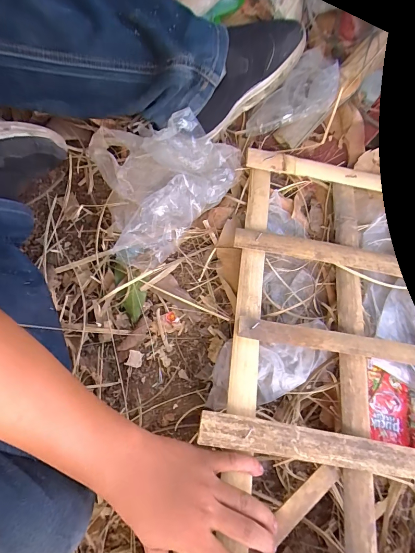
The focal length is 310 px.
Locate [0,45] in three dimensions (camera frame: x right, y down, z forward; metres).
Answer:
(-0.229, -0.257, 0.344)

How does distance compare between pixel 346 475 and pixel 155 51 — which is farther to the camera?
pixel 155 51

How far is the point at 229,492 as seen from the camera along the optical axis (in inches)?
11.24

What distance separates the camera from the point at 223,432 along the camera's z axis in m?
0.31

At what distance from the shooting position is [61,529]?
246 millimetres

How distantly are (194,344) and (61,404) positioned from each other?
198 millimetres

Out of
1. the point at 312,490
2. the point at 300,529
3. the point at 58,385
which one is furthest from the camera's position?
the point at 300,529

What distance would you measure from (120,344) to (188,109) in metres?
0.34

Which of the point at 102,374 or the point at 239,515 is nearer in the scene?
the point at 239,515

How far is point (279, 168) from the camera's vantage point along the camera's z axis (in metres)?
0.47

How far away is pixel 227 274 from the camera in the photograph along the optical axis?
16.46 inches

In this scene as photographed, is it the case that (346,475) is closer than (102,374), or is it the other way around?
(346,475)

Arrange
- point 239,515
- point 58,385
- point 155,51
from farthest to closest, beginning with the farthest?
point 155,51, point 239,515, point 58,385

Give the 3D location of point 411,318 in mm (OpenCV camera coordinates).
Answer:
(280, 58, 427)

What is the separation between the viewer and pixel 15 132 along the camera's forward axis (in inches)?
15.12

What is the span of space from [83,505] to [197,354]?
190 mm

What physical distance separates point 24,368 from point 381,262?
1.393 feet

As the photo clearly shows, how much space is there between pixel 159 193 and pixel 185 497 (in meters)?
0.34

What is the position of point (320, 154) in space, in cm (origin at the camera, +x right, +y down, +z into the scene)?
(19.1, -20.6, 52.7)

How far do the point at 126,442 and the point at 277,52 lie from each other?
0.58 metres

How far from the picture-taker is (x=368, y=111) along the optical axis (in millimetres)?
551

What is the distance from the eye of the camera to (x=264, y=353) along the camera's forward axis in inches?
14.31

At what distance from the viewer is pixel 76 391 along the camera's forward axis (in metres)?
0.25
